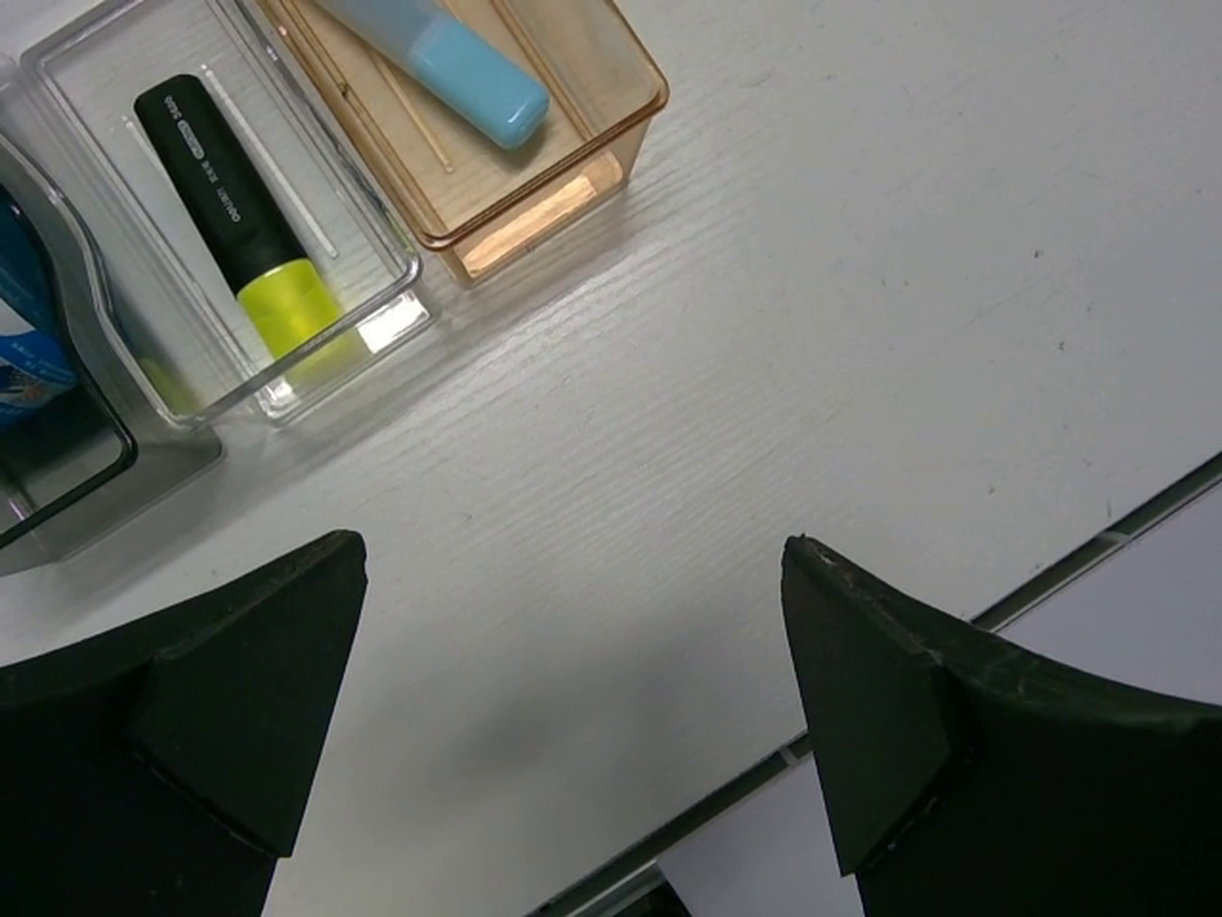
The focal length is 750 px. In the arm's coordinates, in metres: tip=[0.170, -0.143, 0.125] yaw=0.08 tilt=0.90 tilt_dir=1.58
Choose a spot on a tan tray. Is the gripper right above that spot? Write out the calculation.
Tan tray: pixel (575, 172)
Spot straight below the gripper: (554, 517)
Error right in the picture ≈ 0.003 m
Error up in the picture ≈ 0.096 m
Picture right, in the arm's axes = (cos(yaw), sin(yaw)) = (cos(0.08), sin(0.08)) = (0.997, 0.080)
Picture up, in the arm's axes = (-sin(yaw), cos(yaw)) = (-0.080, 0.997)
Move = error right × picture right + error up × picture up = 0.003 × (0.997, 0.080) + 0.096 × (-0.080, 0.997) = (-0.005, 0.096) m
New position = tip + move = (0.170, -0.143) + (-0.005, 0.096) = (0.165, -0.047) m
Distance to move = √((-0.005)² + 0.096²) = 0.096 m
Lined up (within 0.02 m)? 0.096 ≥ 0.02, so no
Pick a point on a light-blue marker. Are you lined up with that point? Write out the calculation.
Light-blue marker: pixel (443, 58)
Spot straight below the gripper: (554, 517)
Error right in the picture ≈ -0.038 m
Error up in the picture ≈ 0.151 m
Picture right, in the arm's axes = (cos(yaw), sin(yaw)) = (cos(0.08), sin(0.08)) = (0.997, 0.080)
Picture up, in the arm's axes = (-sin(yaw), cos(yaw)) = (-0.080, 0.997)
Move = error right × picture right + error up × picture up = -0.038 × (0.997, 0.080) + 0.151 × (-0.080, 0.997) = (-0.050, 0.148) m
New position = tip + move = (0.170, -0.143) + (-0.050, 0.148) = (0.120, 0.005) m
Distance to move = √((-0.050)² + 0.148²) = 0.156 m
Lined up (within 0.02 m)? 0.156 ≥ 0.02, so no
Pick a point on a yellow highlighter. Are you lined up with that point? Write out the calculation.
Yellow highlighter: pixel (245, 214)
Spot straight below the gripper: (554, 517)
Error right in the picture ≈ -0.102 m
Error up in the picture ≈ 0.099 m
Picture right, in the arm's axes = (cos(yaw), sin(yaw)) = (cos(0.08), sin(0.08)) = (0.997, 0.080)
Picture up, in the arm's axes = (-sin(yaw), cos(yaw)) = (-0.080, 0.997)
Move = error right × picture right + error up × picture up = -0.102 × (0.997, 0.080) + 0.099 × (-0.080, 0.997) = (-0.110, 0.091) m
New position = tip + move = (0.170, -0.143) + (-0.110, 0.091) = (0.060, -0.052) m
Distance to move = √((-0.110)² + 0.091²) = 0.143 m
Lined up (within 0.02 m)? 0.143 ≥ 0.02, so no
